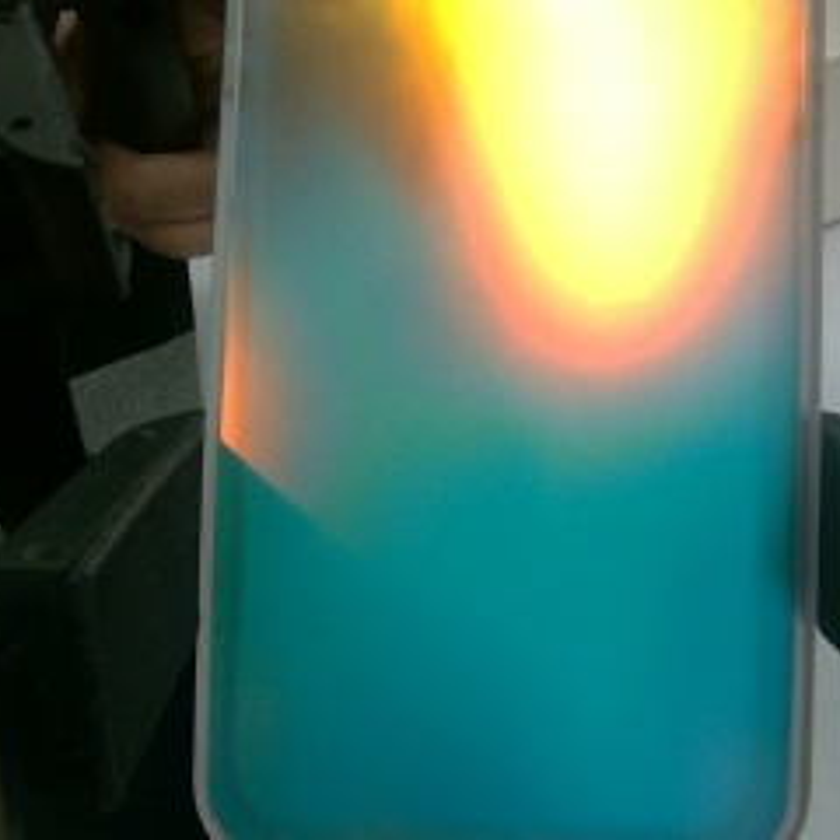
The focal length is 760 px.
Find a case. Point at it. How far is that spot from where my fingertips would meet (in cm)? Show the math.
Where the fingertips would meet: at (492, 463), depth ≈ 11.2 cm
Case: at (516, 435), depth ≈ 7.7 cm
Forward = object depth − fingertip depth = 7.7 − 11.2 = -3.5 cm
Right of the fingertips ≈ 0.0 cm
Down from the fingertips ≈ -0.5 cm
Distance = √(forward² + right² + down²) = √((-3.5)² + 0.0² + (-0.5)²) = 3.5 cm
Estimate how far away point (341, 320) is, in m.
0.081
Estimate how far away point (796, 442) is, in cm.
7.8
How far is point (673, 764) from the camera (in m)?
0.078
